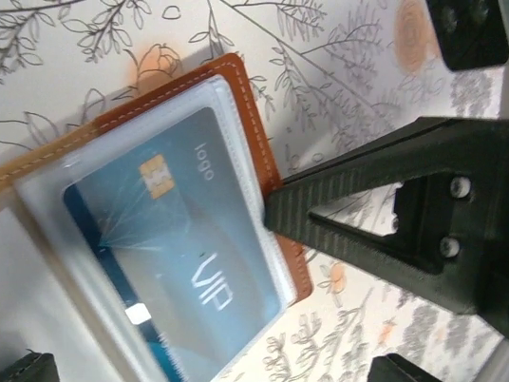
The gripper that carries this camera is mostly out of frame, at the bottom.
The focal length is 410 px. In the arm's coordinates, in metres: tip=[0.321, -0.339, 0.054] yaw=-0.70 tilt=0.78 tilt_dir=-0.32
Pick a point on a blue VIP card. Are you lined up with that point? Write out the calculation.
Blue VIP card: at (157, 206)
Going straight down, the gripper lands at: (134, 329)
Gap right in the image ≈ 0.009 m
Gap up in the image ≈ 0.035 m
Image right, in the arm's axes = (cos(yaw), sin(yaw)) = (cos(-0.70), sin(-0.70)) = (0.765, -0.644)
Image up, in the arm's axes = (-sin(yaw), cos(yaw)) = (0.644, 0.765)
Move = gap right · image right + gap up · image up = 0.009 · (0.765, -0.644) + 0.035 · (0.644, 0.765) = (0.029, 0.021) m
New position = tip + move = (0.321, -0.339) + (0.029, 0.021) = (0.350, -0.318) m
Distance to move = √(0.029² + 0.021²) = 0.036 m
Lined up (within 0.02 m)? 0.036 ≥ 0.02, so no
